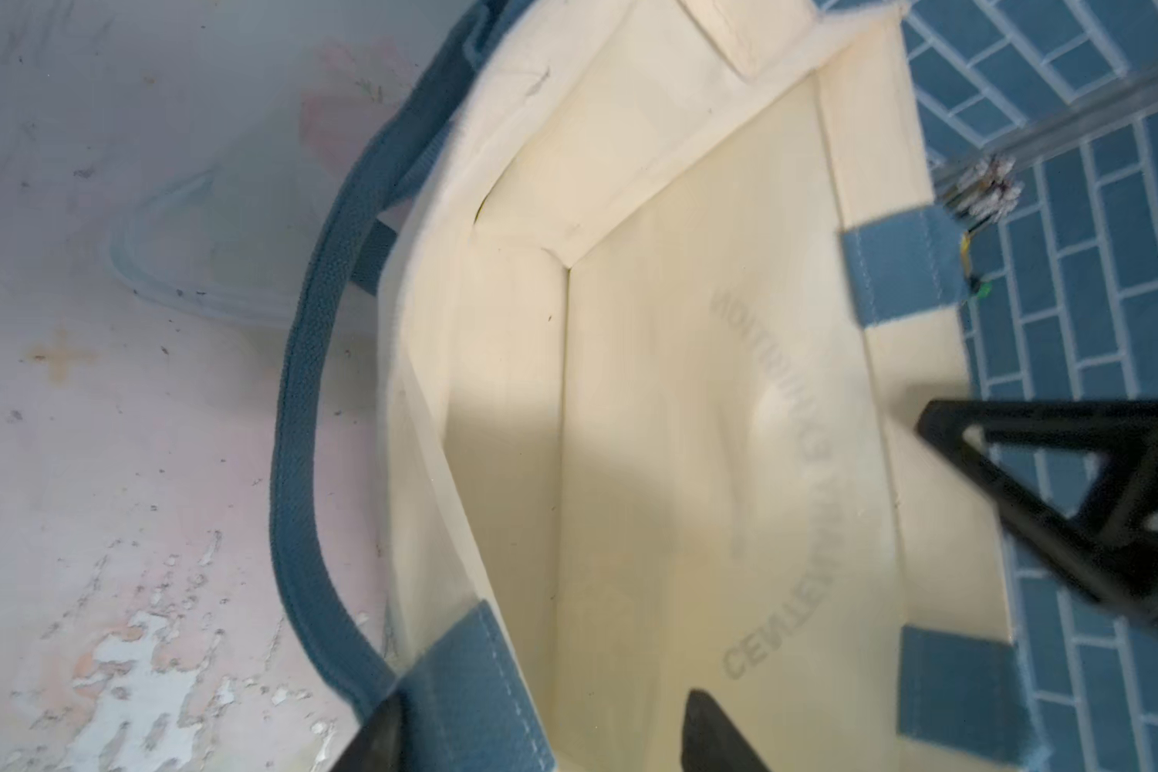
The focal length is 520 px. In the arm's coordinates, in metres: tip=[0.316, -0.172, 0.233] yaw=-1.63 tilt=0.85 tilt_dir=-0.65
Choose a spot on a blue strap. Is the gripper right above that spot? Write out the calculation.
Blue strap: pixel (963, 687)
Going straight down, the gripper lands at: (319, 576)
Offset right in the image ≈ 0.165 m
Offset up in the image ≈ -0.023 m
Image right, in the arm's axes = (cos(yaw), sin(yaw)) = (cos(-1.63), sin(-1.63)) = (-0.059, -0.998)
Image up, in the arm's axes = (-sin(yaw), cos(yaw)) = (0.998, -0.059)
Move = offset right × image right + offset up × image up = 0.165 × (-0.059, -0.998) + (-0.023) × (0.998, -0.059) = (-0.033, -0.163) m
Goal = tip + move = (0.316, -0.172) + (-0.033, -0.163) = (0.283, -0.335) m
Distance to move = √((-0.033)² + (-0.163)²) = 0.166 m
Lined up (within 0.02 m)? 0.166 ≥ 0.02, so no
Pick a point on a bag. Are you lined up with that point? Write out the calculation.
Bag: pixel (676, 510)
Going straight down, the gripper lands at: (319, 576)
Offset right in the image ≈ 0.149 m
Offset up in the image ≈ 0.032 m
Image right, in the arm's axes = (cos(yaw), sin(yaw)) = (cos(-1.63), sin(-1.63)) = (-0.059, -0.998)
Image up, in the arm's axes = (-sin(yaw), cos(yaw)) = (0.998, -0.059)
Move = offset right × image right + offset up × image up = 0.149 × (-0.059, -0.998) + 0.032 × (0.998, -0.059) = (0.023, -0.151) m
Goal = tip + move = (0.316, -0.172) + (0.023, -0.151) = (0.339, -0.323) m
Distance to move = √(0.023² + (-0.151)²) = 0.153 m
Lined up (within 0.02 m)? 0.153 ≥ 0.02, so no
